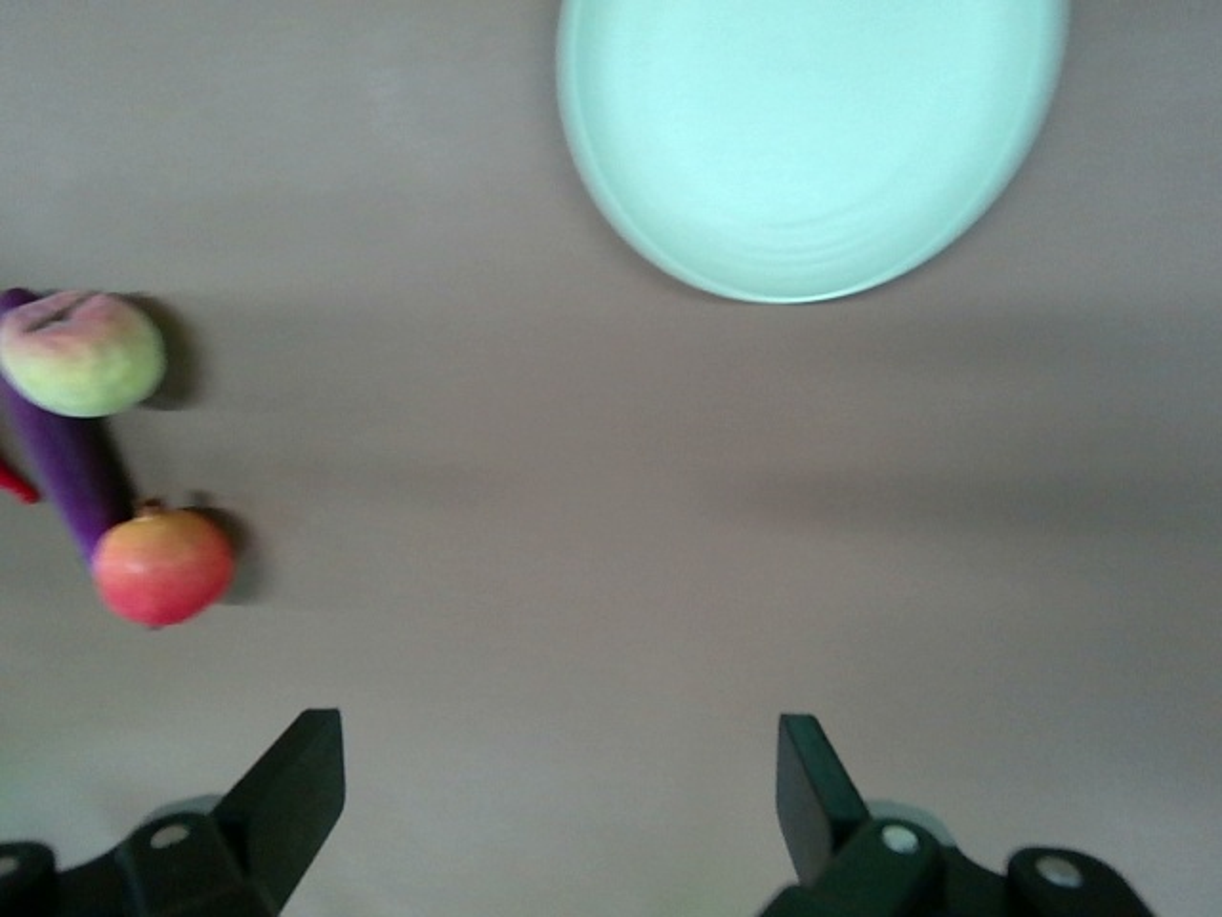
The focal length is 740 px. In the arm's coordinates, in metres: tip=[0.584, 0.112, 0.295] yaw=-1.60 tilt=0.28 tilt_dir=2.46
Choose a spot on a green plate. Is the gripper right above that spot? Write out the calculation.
Green plate: pixel (812, 134)
Going straight down, the gripper lands at: (676, 400)
Gap right in the image ≈ 0.068 m
Gap up in the image ≈ 0.144 m
Image right, in the arm's axes = (cos(yaw), sin(yaw)) = (cos(-1.60), sin(-1.60)) = (-0.029, -1.000)
Image up, in the arm's axes = (-sin(yaw), cos(yaw)) = (1.000, -0.029)
Move = gap right × image right + gap up × image up = 0.068 × (-0.029, -1.000) + 0.144 × (1.000, -0.029) = (0.142, -0.072) m
Target = tip + move = (0.584, 0.112) + (0.142, -0.072) = (0.726, 0.040) m
Distance to move = √(0.142² + (-0.072)²) = 0.159 m
Lined up (within 0.02 m)? 0.159 ≥ 0.02, so no
